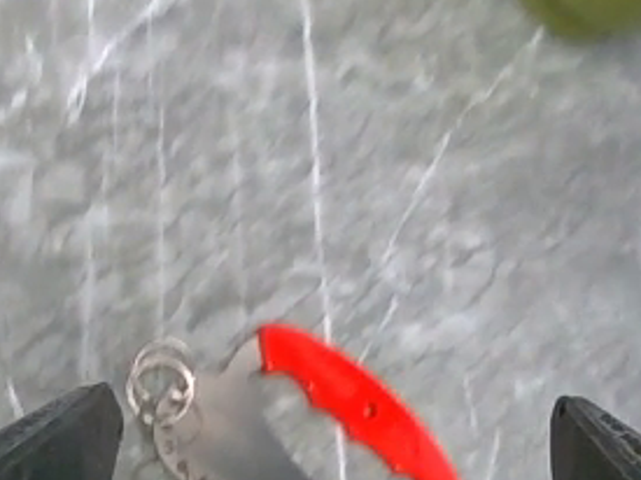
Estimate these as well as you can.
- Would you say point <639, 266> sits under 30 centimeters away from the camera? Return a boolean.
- false
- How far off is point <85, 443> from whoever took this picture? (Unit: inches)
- 5.3 inches
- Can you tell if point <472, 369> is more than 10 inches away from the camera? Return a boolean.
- true
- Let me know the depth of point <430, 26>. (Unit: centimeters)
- 49.6 centimeters
